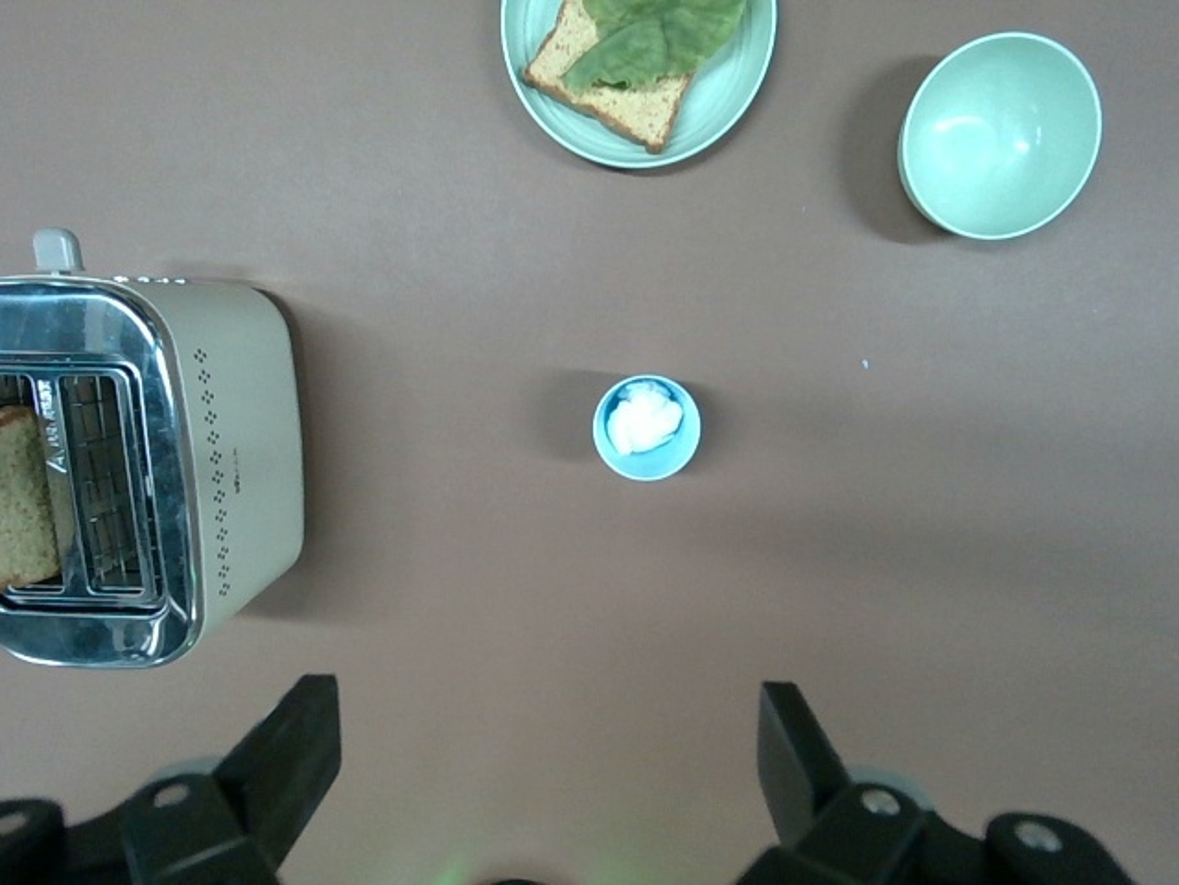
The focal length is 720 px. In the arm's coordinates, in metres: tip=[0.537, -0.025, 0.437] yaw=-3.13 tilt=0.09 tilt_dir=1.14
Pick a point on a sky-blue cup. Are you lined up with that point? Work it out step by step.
Sky-blue cup: pixel (653, 465)
Where the gripper would land: (600, 449)
Offset right in the picture: about 0.039 m
Offset up in the picture: about -0.014 m
Picture right, in the arm's axes = (cos(yaw), sin(yaw)) = (cos(-3.13), sin(-3.13)) = (-1.000, -0.012)
Picture up, in the arm's axes = (-sin(yaw), cos(yaw)) = (0.012, -1.000)
Move = offset right * picture right + offset up * picture up = 0.039 * (-1.000, -0.012) + (-0.014) * (0.012, -1.000) = (-0.039, 0.014) m
Goal = tip + move = (0.537, -0.025) + (-0.039, 0.014) = (0.498, -0.011) m
Distance to move = sqrt((-0.039)^2 + 0.014^2) = 0.041 m
Lined up (within 0.02 m)? 0.041 >= 0.02, so no
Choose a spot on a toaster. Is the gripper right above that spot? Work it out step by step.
Toaster: pixel (157, 378)
Where the gripper would land: (600, 449)
Offset right in the picture: about -0.260 m
Offset up in the picture: about 0.066 m
Picture right, in the arm's axes = (cos(yaw), sin(yaw)) = (cos(-3.13), sin(-3.13)) = (-1.000, -0.012)
Picture up, in the arm's axes = (-sin(yaw), cos(yaw)) = (0.012, -1.000)
Move = offset right * picture right + offset up * picture up = -0.260 * (-1.000, -0.012) + 0.066 * (0.012, -1.000) = (0.261, -0.063) m
Goal = tip + move = (0.537, -0.025) + (0.261, -0.063) = (0.798, -0.088) m
Distance to move = sqrt(0.261^2 + (-0.063)^2) = 0.268 m
Lined up (within 0.02 m)? 0.268 >= 0.02, so no
